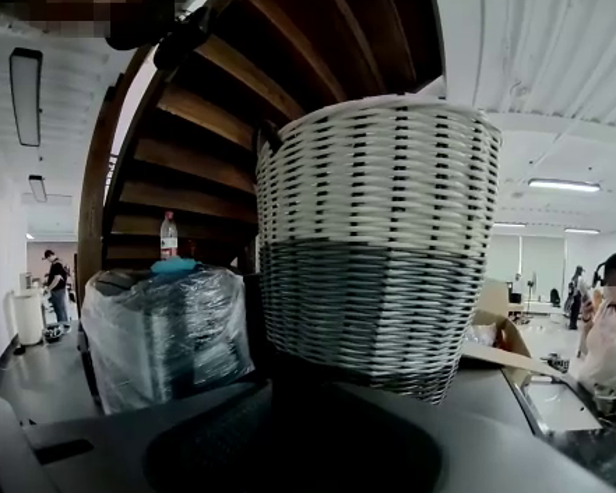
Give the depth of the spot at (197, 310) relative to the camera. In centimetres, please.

Roughly 62.0 cm.

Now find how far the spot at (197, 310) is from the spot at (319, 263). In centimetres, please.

Roughly 57.5 cm.

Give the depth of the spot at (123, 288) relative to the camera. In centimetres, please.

Roughly 50.1 cm.

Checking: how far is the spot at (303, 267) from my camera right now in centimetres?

Roughly 24.3 cm.

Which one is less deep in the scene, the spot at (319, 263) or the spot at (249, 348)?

The spot at (319, 263).

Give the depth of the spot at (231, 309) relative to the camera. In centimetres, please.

Roughly 76.1 cm.

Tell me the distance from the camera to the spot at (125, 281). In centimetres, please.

Roughly 53.6 cm.

